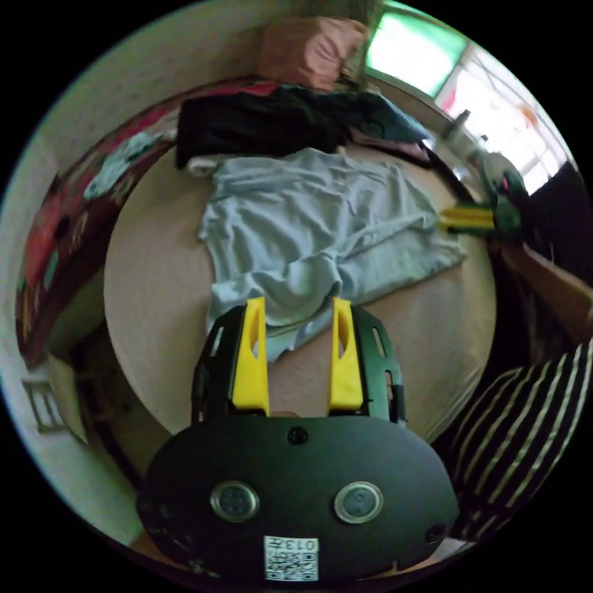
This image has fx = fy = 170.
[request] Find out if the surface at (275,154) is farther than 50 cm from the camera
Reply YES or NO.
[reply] NO.
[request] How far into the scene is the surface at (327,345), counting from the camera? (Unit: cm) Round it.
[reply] 22 cm.
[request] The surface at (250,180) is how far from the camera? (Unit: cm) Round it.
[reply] 24 cm.
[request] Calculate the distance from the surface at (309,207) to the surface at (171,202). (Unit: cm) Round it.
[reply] 26 cm.
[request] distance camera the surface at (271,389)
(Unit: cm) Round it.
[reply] 20 cm.
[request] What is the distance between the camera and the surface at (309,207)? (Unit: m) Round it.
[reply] 0.27 m.
